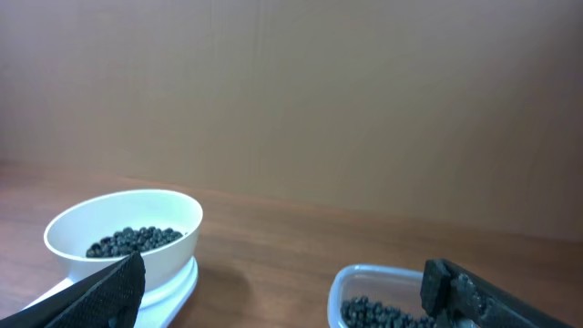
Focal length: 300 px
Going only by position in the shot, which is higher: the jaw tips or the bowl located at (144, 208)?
the bowl located at (144, 208)
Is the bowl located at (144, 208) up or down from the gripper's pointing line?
down
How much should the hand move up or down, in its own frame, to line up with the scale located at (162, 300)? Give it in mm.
down 209 mm
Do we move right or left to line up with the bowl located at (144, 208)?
left
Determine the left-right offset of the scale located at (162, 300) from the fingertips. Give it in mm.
left 144 mm
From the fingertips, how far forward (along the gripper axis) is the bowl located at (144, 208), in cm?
29.1 cm
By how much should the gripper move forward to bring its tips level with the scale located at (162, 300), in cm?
16.7 cm
